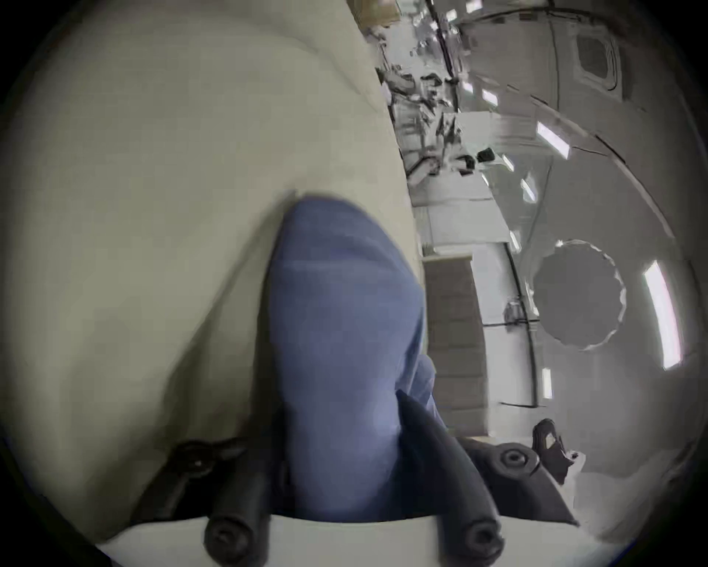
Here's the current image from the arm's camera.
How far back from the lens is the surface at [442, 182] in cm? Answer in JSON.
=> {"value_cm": 346}
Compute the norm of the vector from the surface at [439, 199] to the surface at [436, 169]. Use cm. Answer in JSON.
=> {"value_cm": 112}
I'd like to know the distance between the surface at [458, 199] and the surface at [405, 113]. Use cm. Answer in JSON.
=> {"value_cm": 237}
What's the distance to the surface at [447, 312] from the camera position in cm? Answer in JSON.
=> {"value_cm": 116}
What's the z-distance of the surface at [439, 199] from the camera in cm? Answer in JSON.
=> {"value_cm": 327}
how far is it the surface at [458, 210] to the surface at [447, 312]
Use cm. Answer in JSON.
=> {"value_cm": 258}
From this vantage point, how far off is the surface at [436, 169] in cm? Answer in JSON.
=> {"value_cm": 224}
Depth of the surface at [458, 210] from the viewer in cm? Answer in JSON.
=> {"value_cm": 302}
